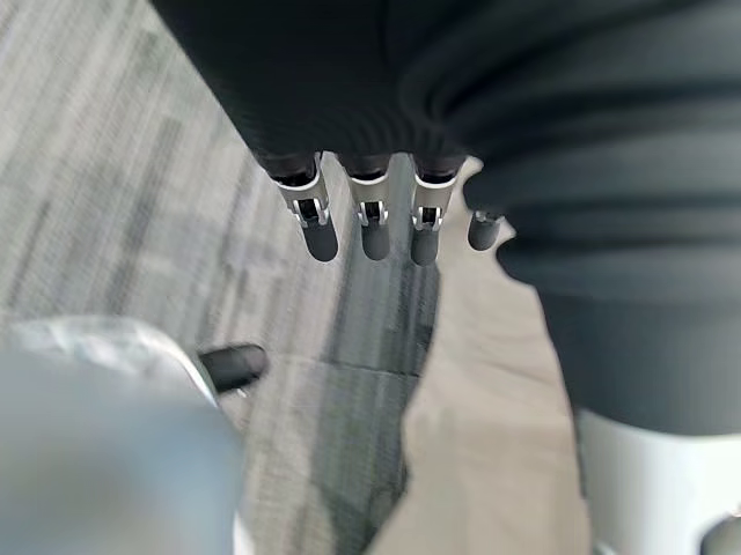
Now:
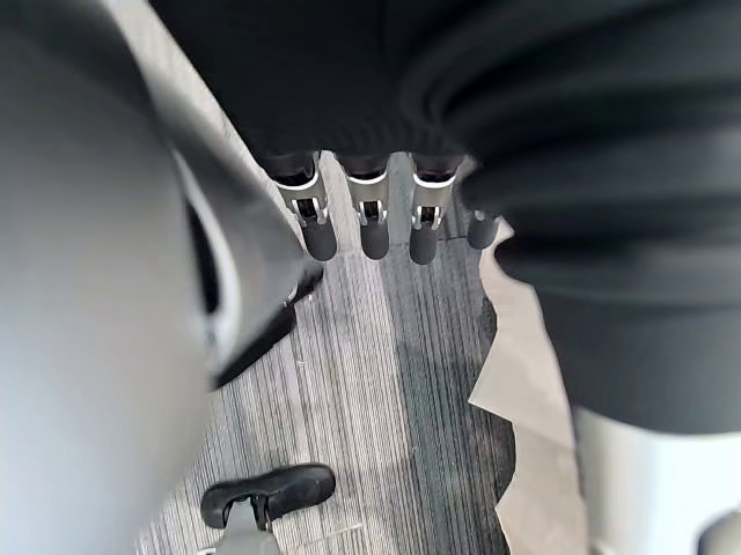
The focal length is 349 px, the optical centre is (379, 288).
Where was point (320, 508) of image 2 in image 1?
out of view
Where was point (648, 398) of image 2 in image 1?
on the gripper
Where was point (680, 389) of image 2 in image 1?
on the gripper
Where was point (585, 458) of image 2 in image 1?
on the gripper
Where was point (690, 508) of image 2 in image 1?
on the gripper
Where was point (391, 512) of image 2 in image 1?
out of view
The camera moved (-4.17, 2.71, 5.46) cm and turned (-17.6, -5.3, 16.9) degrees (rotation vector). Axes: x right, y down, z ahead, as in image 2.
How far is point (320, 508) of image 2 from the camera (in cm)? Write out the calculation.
Match in image 1: out of view, so can't triangulate
Depth ~ 57.2 cm
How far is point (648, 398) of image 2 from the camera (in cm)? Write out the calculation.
Match in image 1: it moves with the camera, so can't triangulate
Depth ~ 5.6 cm
